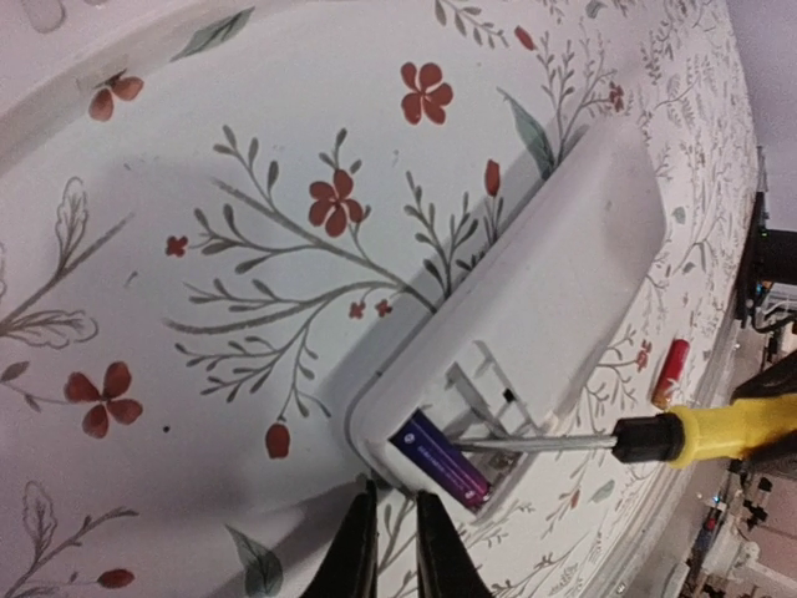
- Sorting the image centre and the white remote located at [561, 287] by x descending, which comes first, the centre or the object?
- The object.
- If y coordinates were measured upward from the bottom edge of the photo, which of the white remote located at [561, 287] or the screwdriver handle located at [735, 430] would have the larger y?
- The white remote.
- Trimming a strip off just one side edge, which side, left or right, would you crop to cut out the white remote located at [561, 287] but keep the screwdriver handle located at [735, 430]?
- Left.
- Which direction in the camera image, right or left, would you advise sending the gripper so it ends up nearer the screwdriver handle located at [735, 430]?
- Right.
